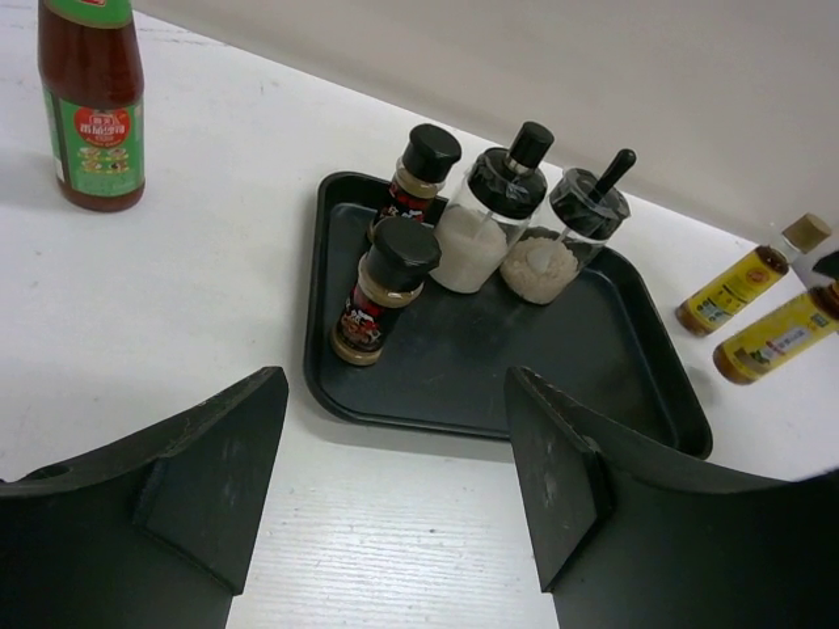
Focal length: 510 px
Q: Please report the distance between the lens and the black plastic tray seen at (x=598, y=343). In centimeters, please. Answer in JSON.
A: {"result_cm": 47.2}
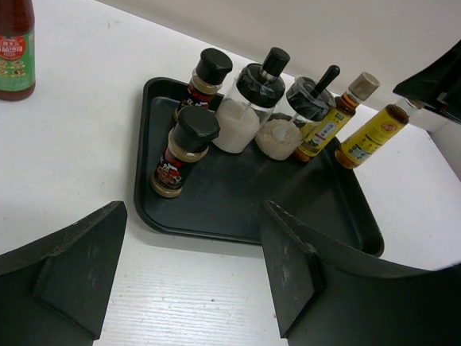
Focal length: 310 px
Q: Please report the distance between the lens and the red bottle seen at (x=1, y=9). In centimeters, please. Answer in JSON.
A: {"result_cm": 26.6}
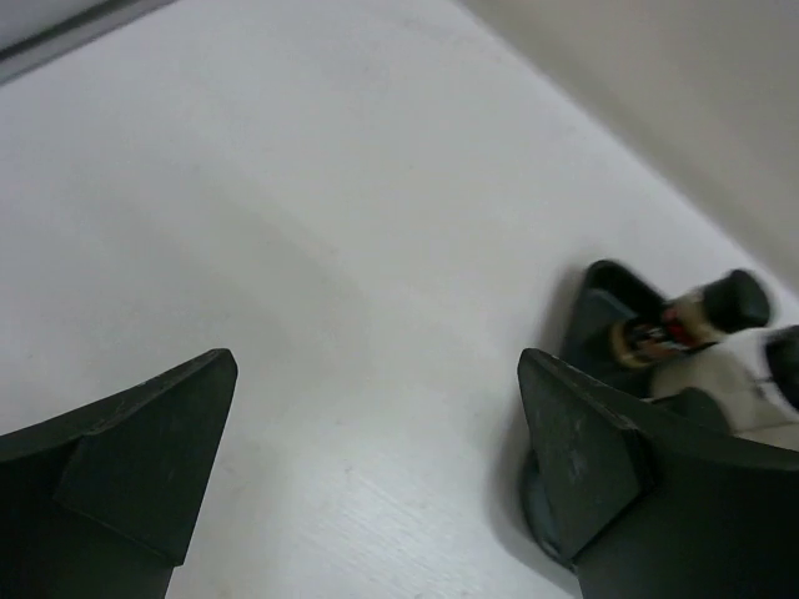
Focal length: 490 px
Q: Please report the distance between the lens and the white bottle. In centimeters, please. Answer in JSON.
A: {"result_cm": 31.9}
